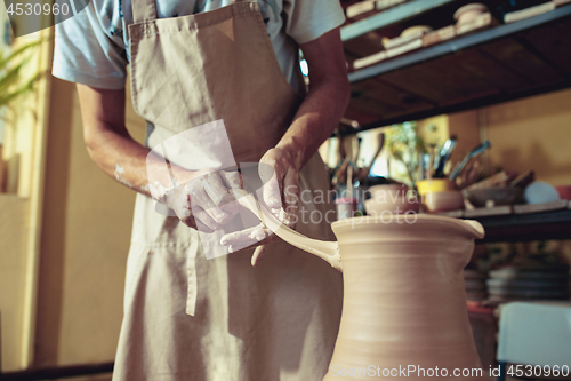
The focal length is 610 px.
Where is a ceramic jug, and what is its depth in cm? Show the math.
Location: (399, 295)
Edges: (358, 217), (442, 378)
Size in the image = sqrt((442 - 358)^2 + (378 - 217)^2) = 182 px
Real size: about 19.0 cm
Distance = focal length * real size / size in the image = 610 * 19.0 / 182 = 63.7 cm
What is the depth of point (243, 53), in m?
0.840
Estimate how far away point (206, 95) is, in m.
0.835
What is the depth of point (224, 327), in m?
0.828
